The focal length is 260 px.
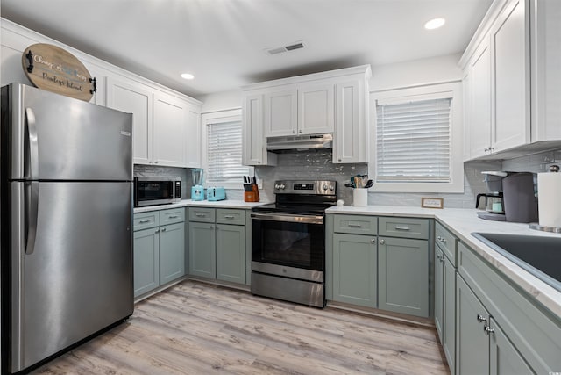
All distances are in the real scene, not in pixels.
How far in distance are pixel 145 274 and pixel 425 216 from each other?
8.69ft

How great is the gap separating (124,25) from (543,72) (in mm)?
2816

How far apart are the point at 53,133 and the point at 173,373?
1.71 metres

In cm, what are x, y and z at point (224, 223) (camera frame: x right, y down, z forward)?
(-63, 40, 296)

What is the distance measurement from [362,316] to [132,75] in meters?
3.31

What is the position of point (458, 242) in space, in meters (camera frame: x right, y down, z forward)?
(1.00, 0.31, 1.48)

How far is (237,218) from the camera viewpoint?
2.91 meters

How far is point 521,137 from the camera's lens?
1.42 m

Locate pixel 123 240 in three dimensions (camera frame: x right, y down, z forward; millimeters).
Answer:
(-1289, 431, 2162)

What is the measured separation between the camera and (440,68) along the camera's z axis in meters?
2.68

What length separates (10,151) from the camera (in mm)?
1562

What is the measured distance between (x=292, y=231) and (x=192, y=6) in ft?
6.65

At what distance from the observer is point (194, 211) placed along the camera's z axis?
3.13 meters

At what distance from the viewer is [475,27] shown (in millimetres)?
2168

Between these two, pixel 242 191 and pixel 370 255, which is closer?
pixel 370 255

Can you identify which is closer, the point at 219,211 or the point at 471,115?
the point at 471,115

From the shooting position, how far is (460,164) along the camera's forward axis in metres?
2.63

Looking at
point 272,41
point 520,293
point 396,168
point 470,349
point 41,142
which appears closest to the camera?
point 520,293

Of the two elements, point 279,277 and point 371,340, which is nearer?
point 371,340

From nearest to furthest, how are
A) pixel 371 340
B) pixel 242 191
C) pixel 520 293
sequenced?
pixel 520 293 → pixel 371 340 → pixel 242 191

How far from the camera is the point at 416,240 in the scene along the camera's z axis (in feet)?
7.20

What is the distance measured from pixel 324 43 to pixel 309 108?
64 centimetres

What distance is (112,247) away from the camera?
6.81ft
